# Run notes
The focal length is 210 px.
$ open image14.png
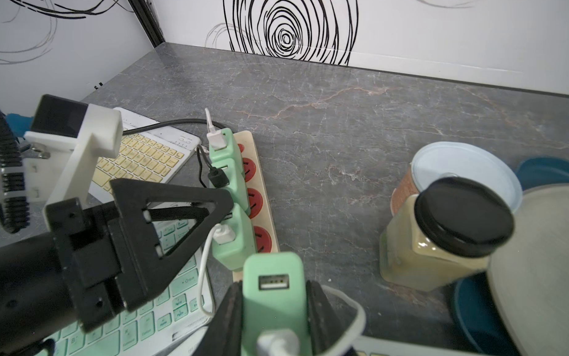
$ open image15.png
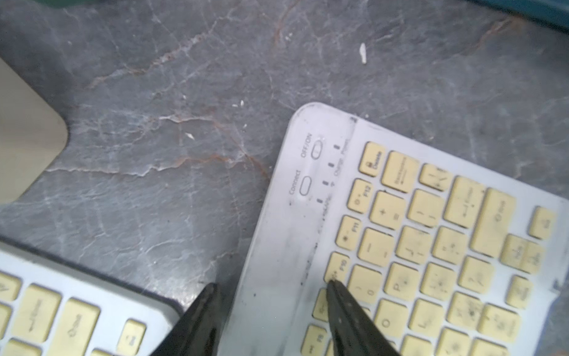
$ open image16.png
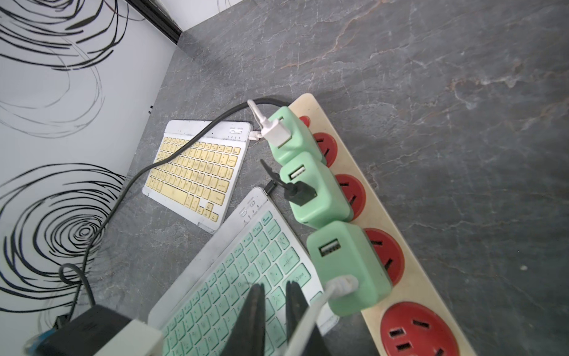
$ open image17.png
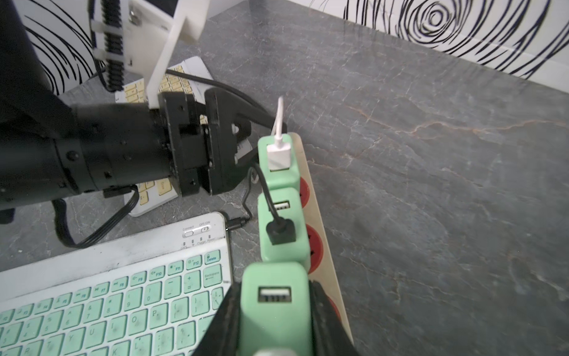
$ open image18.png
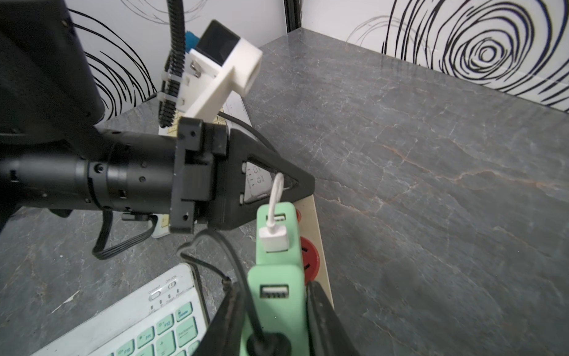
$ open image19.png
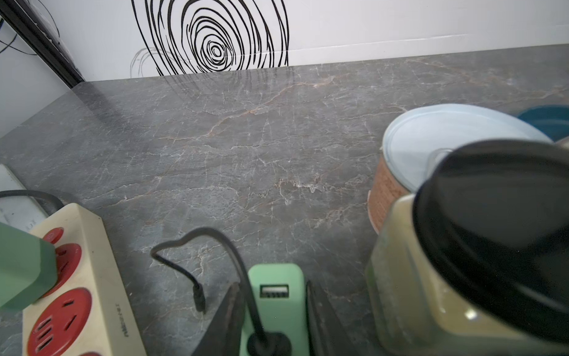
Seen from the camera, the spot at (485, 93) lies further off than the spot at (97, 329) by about 10.7 cm.
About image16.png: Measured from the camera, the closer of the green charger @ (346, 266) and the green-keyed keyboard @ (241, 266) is the green charger.
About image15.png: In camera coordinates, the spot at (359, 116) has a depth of 10.1 cm.
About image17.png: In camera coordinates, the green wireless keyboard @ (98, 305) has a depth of 16.9 cm.
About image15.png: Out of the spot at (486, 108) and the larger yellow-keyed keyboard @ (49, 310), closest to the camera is the larger yellow-keyed keyboard @ (49, 310).
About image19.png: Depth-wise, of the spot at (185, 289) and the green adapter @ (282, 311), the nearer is the green adapter @ (282, 311).
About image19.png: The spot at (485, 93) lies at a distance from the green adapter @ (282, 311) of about 28.6 cm.
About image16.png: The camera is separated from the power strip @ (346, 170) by 16.9 cm.
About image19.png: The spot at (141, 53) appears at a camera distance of 43.9 cm.
